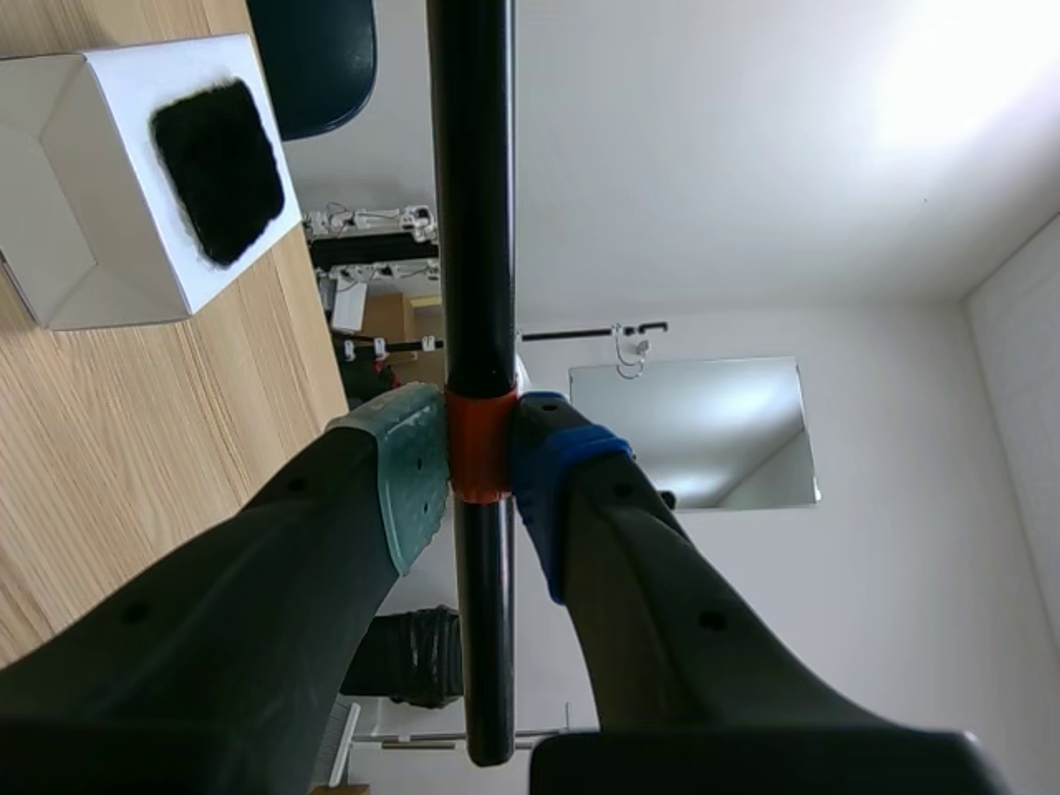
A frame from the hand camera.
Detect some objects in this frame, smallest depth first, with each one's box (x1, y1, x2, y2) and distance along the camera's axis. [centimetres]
- white cardboard box: [0, 35, 301, 330]; 28.3 cm
- dark chair: [248, 0, 378, 141]; 59.3 cm
- black trash bag: [341, 606, 464, 709]; 210.3 cm
- black trash bag: [333, 335, 401, 409]; 236.2 cm
- brown cardboard box: [359, 293, 417, 363]; 244.8 cm
- rectangular mirror: [570, 358, 820, 510]; 269.0 cm

